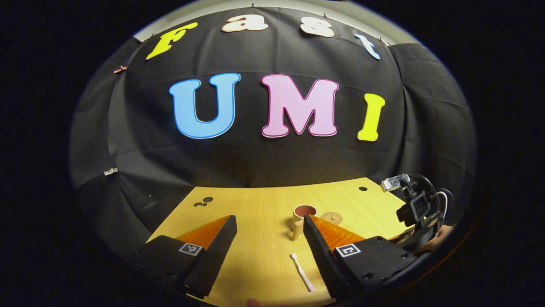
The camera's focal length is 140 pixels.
Give the 3D distance separating the desktop seen at <255, 222> and the spot at pixel <236, 170>.
Roughly 30.2 cm.
Of the spot at pixel <236, 170> and the spot at pixel <242, 219>, which lies nearer to the camera?
The spot at pixel <242, 219>.
The desktop seen at <255, 222> is how far from the camera?
Roughly 43.9 cm.
distance from camera to the spot at pixel <164, 120>?
Roughly 47.1 cm.
i need the depth for the spot at pixel <165, 198>
Roughly 57.5 cm.
